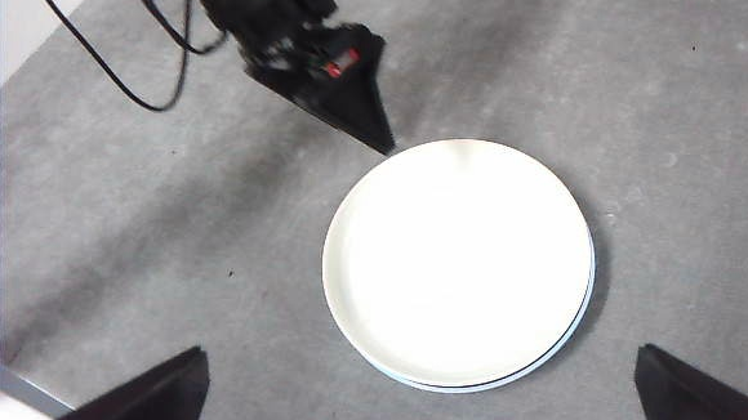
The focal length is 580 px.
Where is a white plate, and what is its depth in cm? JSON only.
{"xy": [458, 264], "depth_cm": 46.4}
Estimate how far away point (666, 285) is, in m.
0.42
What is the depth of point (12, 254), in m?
0.59
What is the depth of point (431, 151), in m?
0.50
